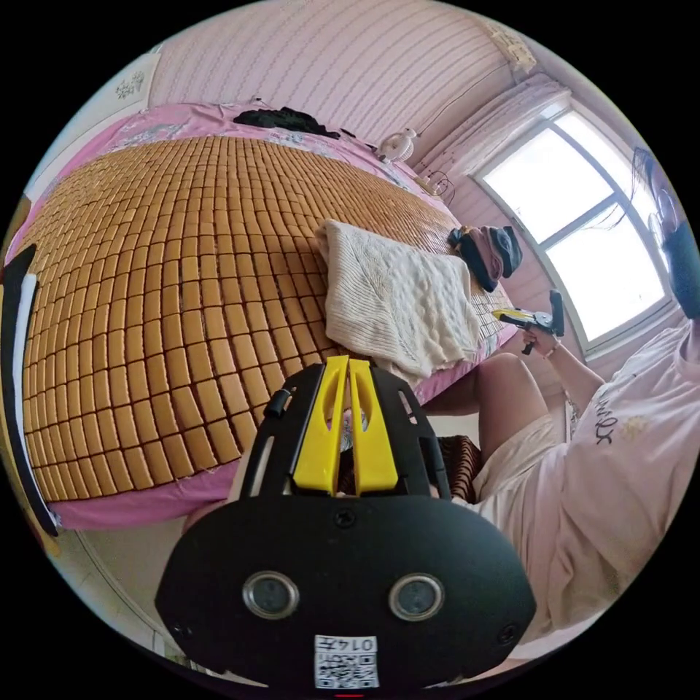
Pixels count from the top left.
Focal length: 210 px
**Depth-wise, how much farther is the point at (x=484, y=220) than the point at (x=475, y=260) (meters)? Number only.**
0.748

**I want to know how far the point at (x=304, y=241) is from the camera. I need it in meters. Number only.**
0.316

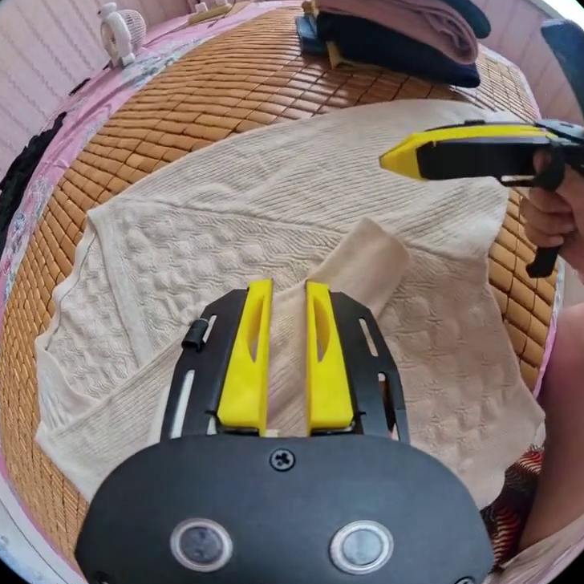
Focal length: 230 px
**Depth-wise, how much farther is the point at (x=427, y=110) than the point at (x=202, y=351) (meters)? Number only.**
0.138

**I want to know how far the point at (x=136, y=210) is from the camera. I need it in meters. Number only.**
0.227

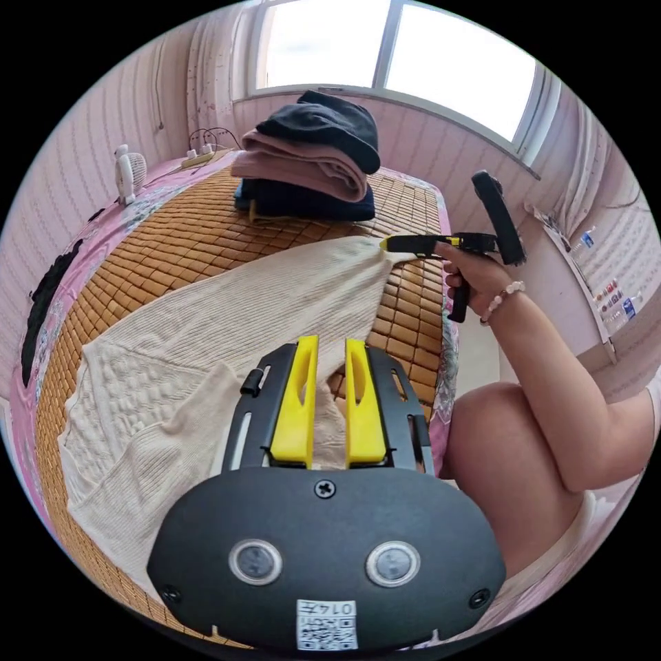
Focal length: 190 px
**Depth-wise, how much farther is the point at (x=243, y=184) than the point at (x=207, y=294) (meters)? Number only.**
0.066

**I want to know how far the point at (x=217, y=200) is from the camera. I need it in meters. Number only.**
0.422

